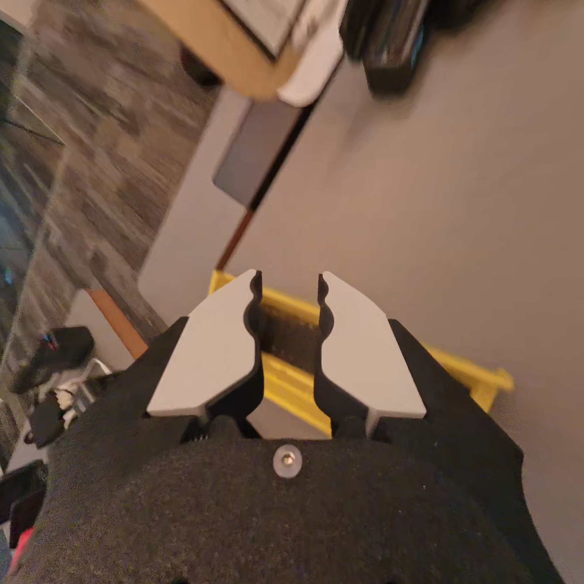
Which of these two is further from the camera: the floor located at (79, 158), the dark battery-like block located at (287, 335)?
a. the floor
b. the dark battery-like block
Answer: a.
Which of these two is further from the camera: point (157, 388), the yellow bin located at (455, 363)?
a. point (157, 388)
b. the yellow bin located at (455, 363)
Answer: b.
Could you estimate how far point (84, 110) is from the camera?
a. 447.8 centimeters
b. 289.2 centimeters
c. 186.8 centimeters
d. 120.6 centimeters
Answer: c.
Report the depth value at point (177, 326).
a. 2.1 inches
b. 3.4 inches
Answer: b.
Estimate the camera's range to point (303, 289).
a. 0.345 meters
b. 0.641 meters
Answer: a.
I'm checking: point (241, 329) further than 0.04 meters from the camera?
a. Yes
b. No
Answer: a.
